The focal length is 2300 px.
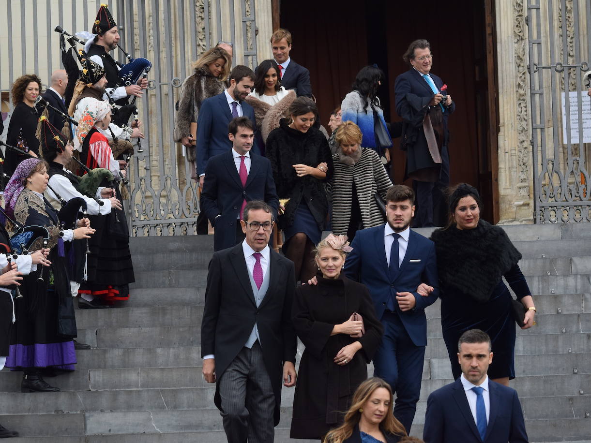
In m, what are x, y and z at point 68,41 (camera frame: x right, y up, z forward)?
(-2.07, 1.65, 21.08)

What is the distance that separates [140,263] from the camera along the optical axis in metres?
21.3

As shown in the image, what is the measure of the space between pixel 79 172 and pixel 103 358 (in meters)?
2.35

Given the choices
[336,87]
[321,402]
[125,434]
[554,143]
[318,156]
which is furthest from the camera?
[336,87]

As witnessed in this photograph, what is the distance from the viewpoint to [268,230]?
1364 cm

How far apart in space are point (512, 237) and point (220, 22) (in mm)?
4704

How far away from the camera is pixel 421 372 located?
1430 centimetres

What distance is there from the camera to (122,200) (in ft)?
68.9

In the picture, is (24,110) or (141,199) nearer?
(24,110)

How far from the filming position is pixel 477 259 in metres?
14.0

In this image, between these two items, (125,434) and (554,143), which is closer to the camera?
(125,434)

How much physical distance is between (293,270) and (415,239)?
87cm

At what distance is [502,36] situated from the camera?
27.3 metres

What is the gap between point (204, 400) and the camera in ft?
54.4

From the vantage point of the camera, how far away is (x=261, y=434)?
43.7 feet

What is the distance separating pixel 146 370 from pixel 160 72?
27.6 feet

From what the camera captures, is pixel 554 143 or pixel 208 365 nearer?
pixel 208 365

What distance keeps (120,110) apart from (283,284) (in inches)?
318

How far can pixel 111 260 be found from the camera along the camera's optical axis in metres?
19.1

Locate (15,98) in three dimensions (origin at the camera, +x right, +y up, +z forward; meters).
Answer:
(-2.53, 1.11, 20.81)

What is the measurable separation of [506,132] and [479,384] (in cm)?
1534

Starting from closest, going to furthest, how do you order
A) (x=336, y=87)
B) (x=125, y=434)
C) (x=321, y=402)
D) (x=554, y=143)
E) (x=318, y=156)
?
(x=321, y=402)
(x=125, y=434)
(x=318, y=156)
(x=554, y=143)
(x=336, y=87)

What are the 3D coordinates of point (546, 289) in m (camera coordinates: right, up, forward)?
(2.11, -0.57, 19.36)
